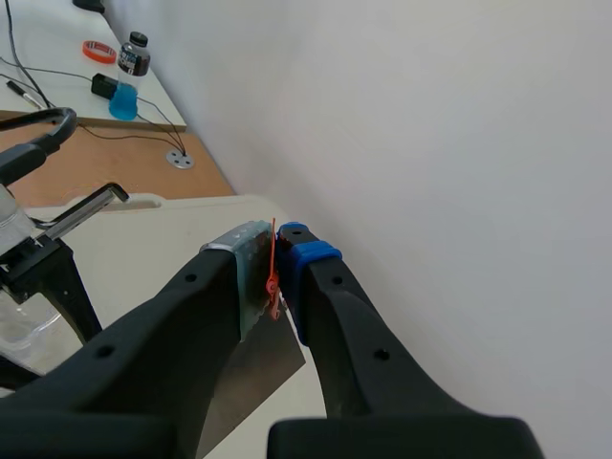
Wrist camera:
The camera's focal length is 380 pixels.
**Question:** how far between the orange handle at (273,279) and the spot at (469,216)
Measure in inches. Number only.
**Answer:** 21.4

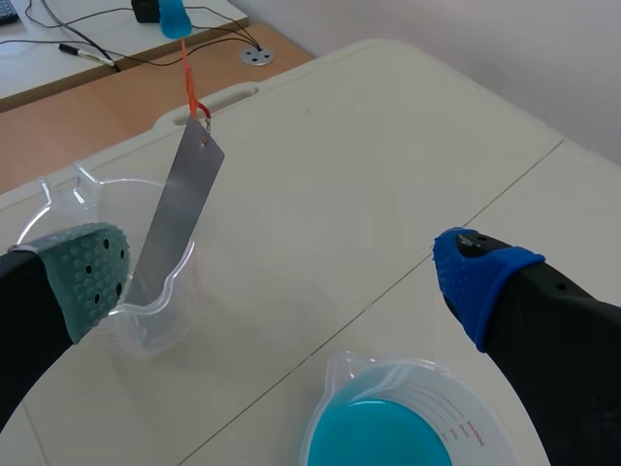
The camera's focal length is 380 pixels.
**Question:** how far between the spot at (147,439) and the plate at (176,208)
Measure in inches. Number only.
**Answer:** 5.4

